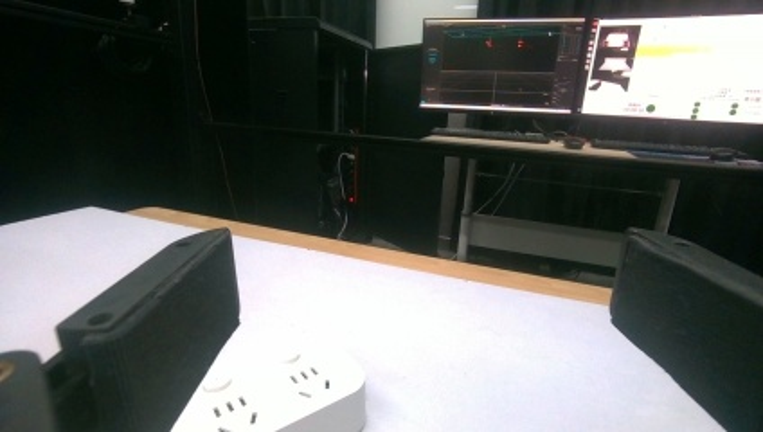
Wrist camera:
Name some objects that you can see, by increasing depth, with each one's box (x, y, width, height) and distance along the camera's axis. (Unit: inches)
white power strip: [173, 349, 192, 83], 8.5 in
black computer monitor: [581, 14, 182, 110], 53.9 in
black computer mouse: [563, 137, 24, 12], 54.3 in
black keyboard: [590, 139, 128, 18], 55.5 in
black computer monitor: [419, 18, 168, 95], 61.9 in
black keyboard: [432, 128, 119, 16], 63.5 in
black cabinet: [248, 18, 123, 113], 66.3 in

